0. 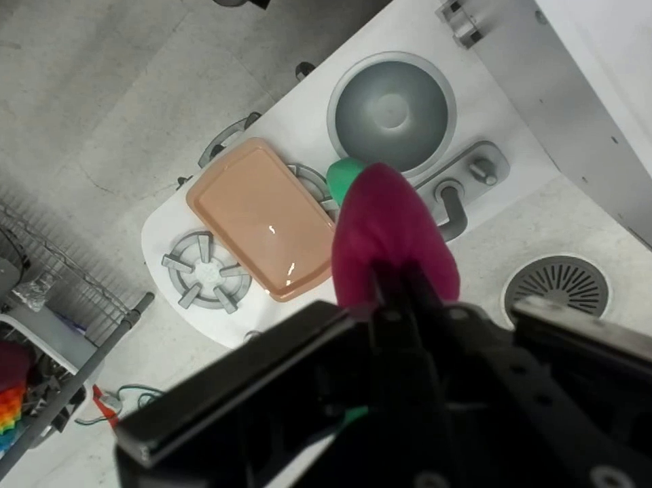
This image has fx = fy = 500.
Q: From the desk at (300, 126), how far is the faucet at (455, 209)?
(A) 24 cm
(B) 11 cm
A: A
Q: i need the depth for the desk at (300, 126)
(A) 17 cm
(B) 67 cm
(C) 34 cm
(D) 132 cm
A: B
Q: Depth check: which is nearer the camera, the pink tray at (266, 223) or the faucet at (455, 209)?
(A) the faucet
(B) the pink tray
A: A
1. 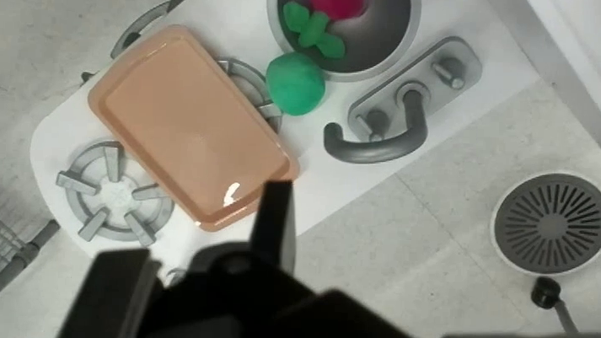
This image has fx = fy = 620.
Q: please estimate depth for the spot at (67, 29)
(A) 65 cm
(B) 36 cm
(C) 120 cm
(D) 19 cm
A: C
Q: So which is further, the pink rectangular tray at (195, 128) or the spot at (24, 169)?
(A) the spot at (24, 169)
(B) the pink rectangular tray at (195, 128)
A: A
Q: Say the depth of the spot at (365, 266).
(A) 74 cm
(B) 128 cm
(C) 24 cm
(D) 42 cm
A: B
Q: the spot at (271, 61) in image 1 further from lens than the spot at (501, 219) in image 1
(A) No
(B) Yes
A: A
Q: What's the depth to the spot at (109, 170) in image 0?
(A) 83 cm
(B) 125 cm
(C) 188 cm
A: B
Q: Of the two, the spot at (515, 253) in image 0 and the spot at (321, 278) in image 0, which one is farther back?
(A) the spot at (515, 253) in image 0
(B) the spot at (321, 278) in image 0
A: A
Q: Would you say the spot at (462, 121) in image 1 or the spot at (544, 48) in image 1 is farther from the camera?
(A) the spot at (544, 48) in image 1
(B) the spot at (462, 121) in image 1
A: B
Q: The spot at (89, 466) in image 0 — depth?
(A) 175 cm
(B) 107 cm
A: A
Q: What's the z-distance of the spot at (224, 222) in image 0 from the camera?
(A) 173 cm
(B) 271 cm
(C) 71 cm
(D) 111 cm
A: C
